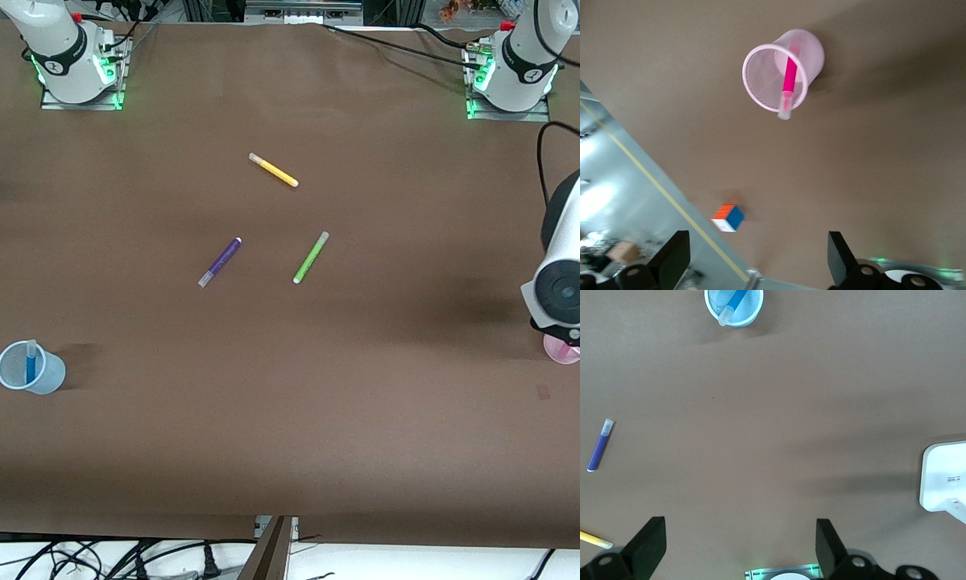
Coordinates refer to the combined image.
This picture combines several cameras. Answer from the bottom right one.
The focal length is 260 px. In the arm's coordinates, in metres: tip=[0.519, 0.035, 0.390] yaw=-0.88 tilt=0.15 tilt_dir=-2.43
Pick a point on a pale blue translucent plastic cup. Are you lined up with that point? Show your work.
Pale blue translucent plastic cup: at (720, 293)
Going straight down, the gripper lands at: (753, 408)
Gap right in the image ≈ -0.058 m
Gap up in the image ≈ 0.219 m
Image right, in the arm's axes = (cos(yaw), sin(yaw)) = (cos(-0.88), sin(-0.88)) = (0.637, -0.771)
Image up, in the arm's axes = (-sin(yaw), cos(yaw)) = (0.771, 0.637)
Move = gap right · image right + gap up · image up = -0.058 · (0.637, -0.771) + 0.219 · (0.771, 0.637) = (0.132, 0.184) m
Target = tip + move = (0.519, 0.035) + (0.132, 0.184) = (0.651, 0.219) m
Length of the move = √(0.132² + 0.184²) = 0.226 m
Lined up (within 0.02 m)? 0.226 ≥ 0.02, so no
